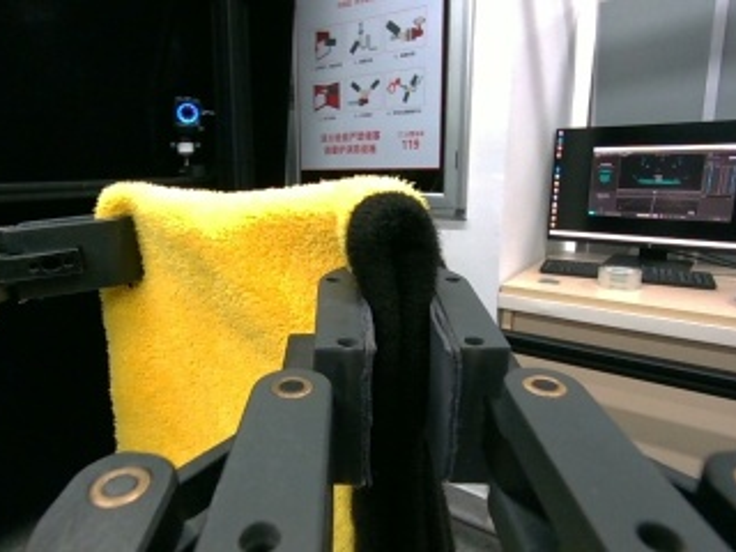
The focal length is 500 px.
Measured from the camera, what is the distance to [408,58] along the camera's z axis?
1372mm

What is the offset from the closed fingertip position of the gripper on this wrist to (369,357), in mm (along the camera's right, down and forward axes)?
(-4, 6, -36)

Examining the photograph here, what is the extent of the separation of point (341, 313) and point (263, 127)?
150.3cm

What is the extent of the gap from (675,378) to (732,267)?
2.642ft

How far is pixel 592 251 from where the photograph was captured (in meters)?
1.646

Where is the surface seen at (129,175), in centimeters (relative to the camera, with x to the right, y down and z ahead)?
(-64.6, -27.1, 132.4)

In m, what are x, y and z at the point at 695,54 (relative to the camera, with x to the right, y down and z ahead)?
(0.987, -0.670, 1.540)

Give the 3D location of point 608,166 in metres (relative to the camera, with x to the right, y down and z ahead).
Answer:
(0.727, -0.331, 1.541)

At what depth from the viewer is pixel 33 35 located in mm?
1087

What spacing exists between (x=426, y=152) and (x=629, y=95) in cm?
78.8

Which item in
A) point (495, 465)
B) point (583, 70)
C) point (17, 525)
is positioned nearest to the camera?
point (495, 465)

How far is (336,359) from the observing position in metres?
0.075

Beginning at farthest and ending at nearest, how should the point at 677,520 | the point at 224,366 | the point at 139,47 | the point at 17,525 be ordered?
1. the point at 17,525
2. the point at 139,47
3. the point at 224,366
4. the point at 677,520

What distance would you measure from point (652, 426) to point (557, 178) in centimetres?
78.8

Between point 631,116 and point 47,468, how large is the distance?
85.05 inches

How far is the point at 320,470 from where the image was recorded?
5.4 centimetres

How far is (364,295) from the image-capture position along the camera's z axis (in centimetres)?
9.2

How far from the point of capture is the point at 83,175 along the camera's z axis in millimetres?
1225

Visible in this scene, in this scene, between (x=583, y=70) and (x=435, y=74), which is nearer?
(x=435, y=74)

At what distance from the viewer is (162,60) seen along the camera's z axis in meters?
1.352

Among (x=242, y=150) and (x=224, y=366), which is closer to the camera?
(x=224, y=366)

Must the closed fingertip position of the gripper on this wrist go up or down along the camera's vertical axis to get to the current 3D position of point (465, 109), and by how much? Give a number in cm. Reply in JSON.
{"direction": "up", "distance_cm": 44.2}

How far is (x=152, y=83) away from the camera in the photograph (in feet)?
4.390

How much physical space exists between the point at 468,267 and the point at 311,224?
4.290 ft

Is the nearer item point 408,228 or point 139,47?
point 408,228

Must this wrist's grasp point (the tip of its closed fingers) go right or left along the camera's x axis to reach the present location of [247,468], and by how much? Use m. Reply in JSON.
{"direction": "left", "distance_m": 0.017}

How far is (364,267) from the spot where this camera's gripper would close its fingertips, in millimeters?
24
